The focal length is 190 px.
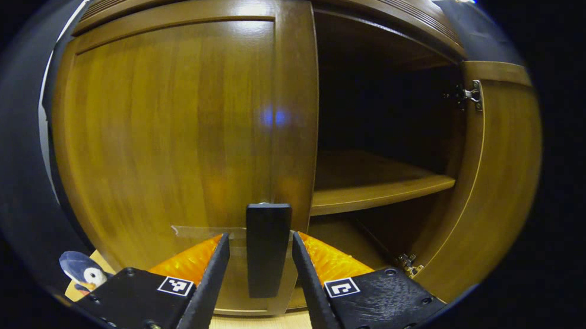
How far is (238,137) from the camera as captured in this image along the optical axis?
130 mm

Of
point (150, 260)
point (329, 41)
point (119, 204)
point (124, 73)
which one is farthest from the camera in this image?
point (329, 41)

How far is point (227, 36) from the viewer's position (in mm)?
101

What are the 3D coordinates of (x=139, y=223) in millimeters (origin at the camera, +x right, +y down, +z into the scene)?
(-145, 69, 131)

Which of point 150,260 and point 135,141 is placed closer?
point 135,141

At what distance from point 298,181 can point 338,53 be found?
26.6cm

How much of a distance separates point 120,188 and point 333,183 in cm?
21.7

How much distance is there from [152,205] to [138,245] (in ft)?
0.259

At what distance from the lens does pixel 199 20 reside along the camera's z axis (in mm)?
88

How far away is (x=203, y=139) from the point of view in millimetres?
124

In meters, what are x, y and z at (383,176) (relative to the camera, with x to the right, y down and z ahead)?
(0.120, 0.020, 0.230)

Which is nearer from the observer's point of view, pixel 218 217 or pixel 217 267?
pixel 217 267

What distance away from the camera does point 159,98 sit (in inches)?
4.11

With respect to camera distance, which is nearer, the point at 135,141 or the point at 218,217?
the point at 135,141

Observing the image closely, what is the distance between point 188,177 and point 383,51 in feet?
1.024

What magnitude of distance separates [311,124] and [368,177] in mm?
143

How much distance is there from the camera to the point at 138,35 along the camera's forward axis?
0.076m

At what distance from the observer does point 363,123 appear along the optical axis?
1.439ft

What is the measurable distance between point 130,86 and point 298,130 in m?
0.135

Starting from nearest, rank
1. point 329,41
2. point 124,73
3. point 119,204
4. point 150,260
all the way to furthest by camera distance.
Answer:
point 124,73 < point 119,204 < point 150,260 < point 329,41

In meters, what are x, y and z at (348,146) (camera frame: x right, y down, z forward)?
(0.138, -0.050, 0.456)

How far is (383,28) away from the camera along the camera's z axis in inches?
5.52

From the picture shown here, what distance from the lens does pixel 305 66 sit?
11.1cm
